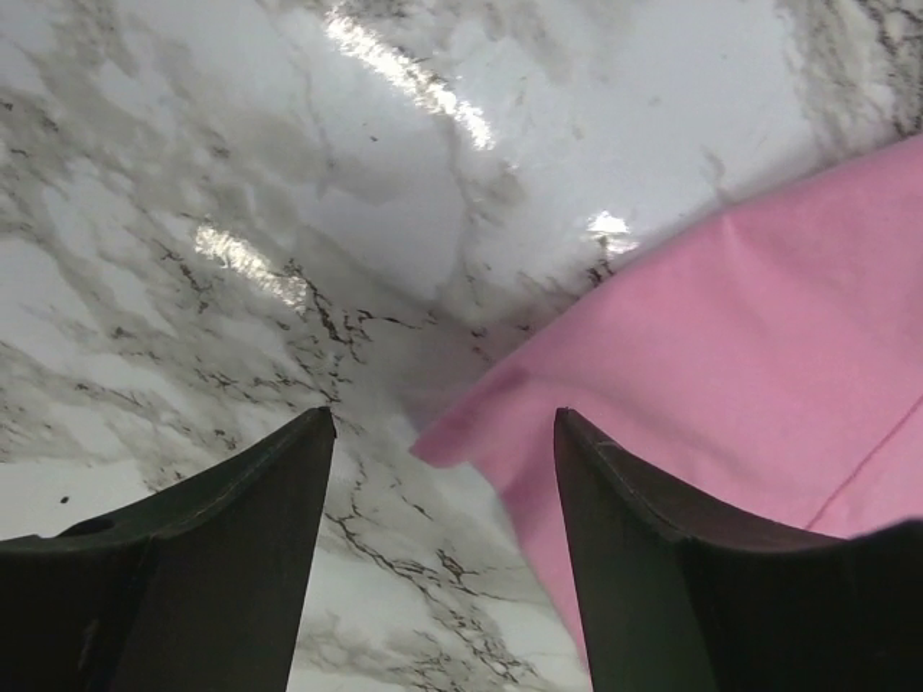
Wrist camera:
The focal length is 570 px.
1. I need to center on the pink fabric at [747, 356]. Shift left or right?
right
